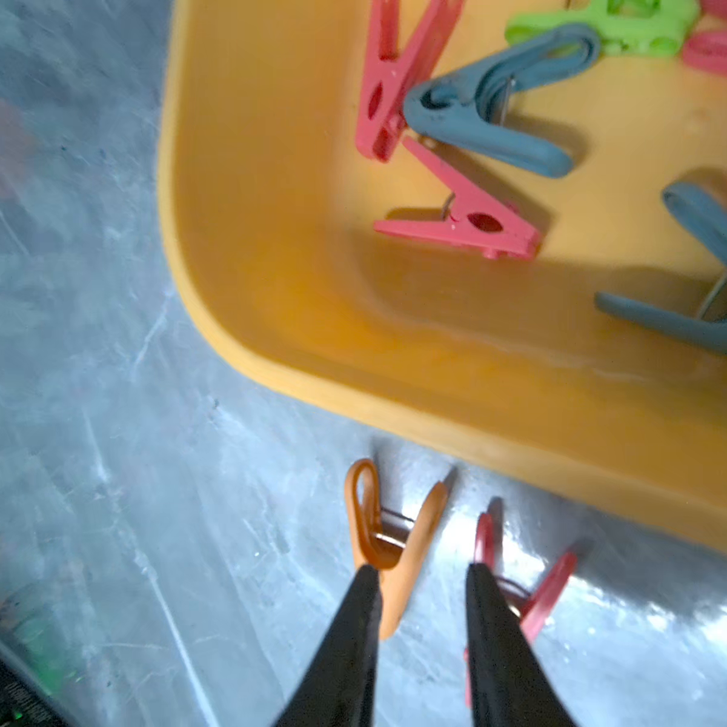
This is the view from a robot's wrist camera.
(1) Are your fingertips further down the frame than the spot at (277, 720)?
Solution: no
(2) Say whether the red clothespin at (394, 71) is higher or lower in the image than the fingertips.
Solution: higher
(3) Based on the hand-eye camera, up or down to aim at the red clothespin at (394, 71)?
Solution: up
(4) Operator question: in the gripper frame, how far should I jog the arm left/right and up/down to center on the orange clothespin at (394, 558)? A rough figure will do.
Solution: 1 centimetre to the left, then 3 centimetres down
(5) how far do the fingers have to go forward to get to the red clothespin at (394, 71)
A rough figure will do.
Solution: 10 centimetres
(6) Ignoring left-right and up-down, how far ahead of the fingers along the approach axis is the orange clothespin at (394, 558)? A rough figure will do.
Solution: 3 centimetres
